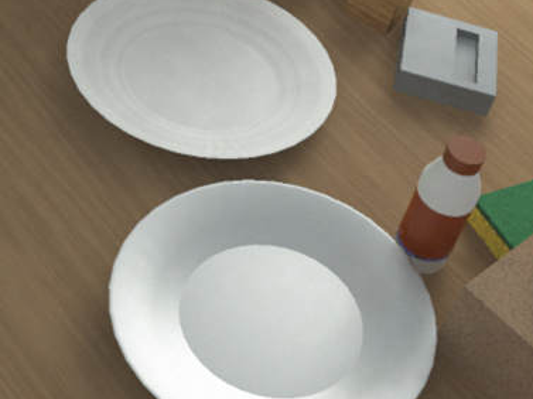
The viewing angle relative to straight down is 44 degrees.
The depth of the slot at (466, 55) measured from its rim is 1 centimetre.
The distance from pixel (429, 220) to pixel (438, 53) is 26 centimetres.
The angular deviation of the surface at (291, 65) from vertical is 70 degrees.
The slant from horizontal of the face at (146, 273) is 23 degrees.
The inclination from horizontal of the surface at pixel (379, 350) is 19 degrees.
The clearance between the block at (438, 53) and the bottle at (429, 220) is 17 centimetres.
